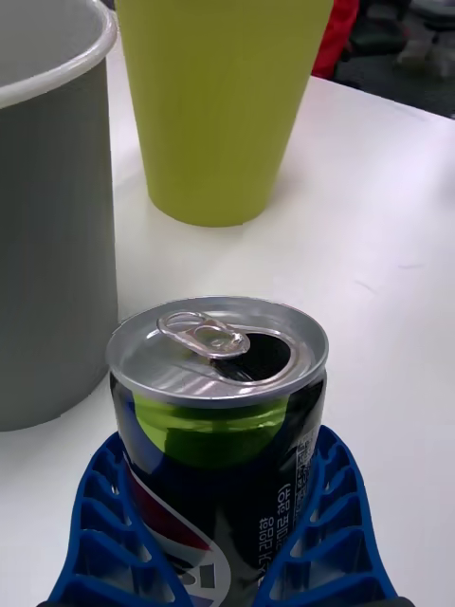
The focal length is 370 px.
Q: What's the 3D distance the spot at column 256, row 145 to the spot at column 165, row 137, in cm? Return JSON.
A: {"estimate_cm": 8.9}
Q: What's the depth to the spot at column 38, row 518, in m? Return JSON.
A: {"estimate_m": 0.239}
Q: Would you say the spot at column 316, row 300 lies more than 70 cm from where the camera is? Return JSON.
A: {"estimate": false}
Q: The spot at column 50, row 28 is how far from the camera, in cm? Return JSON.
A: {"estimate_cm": 20.8}
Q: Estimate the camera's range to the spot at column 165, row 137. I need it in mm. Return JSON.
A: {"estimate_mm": 361}
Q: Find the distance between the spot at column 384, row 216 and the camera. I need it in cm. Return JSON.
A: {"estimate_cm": 49.0}
